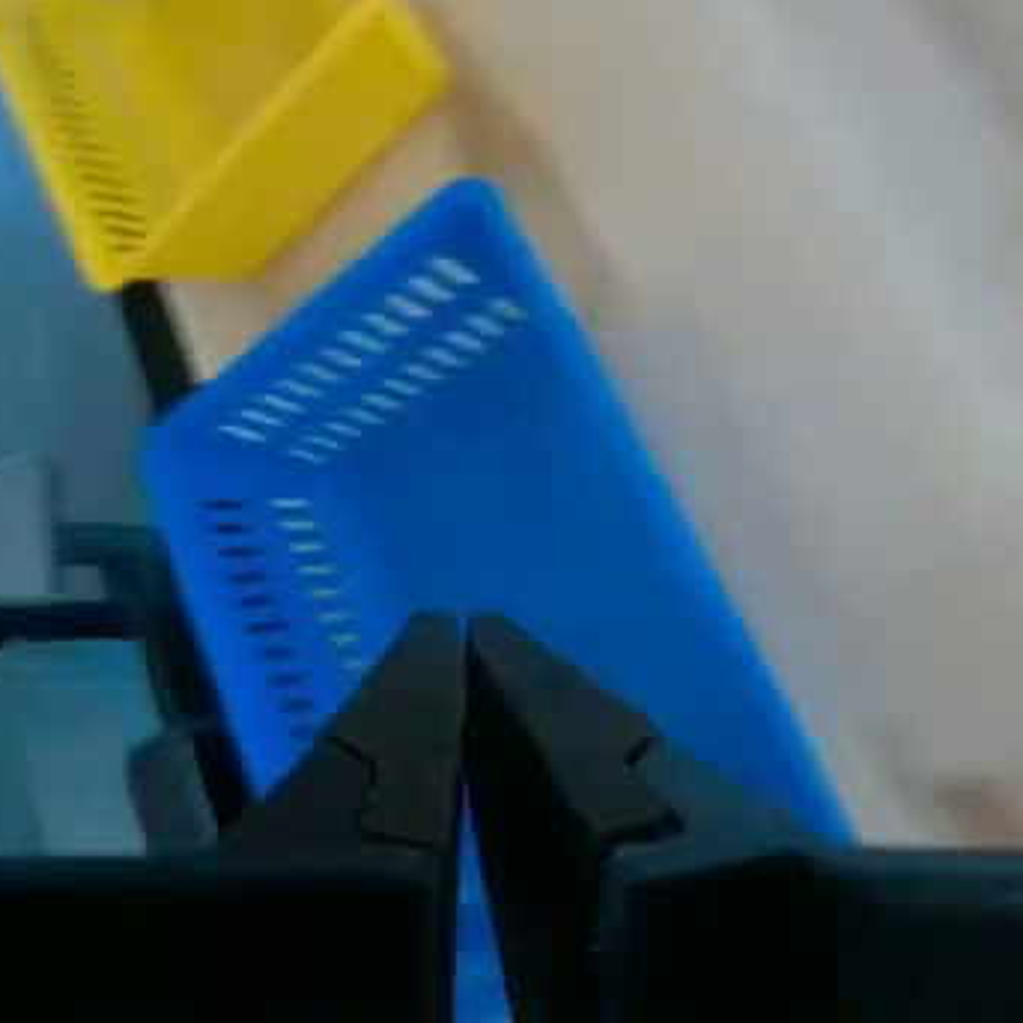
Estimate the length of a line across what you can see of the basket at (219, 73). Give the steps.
Actual span ≈ 11.7 cm
Edges: (16, 119), (413, 119)
Span in the image = 413 − 16 = 397 px
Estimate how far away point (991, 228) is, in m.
0.198
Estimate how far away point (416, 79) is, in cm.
26.0
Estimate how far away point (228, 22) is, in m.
0.321
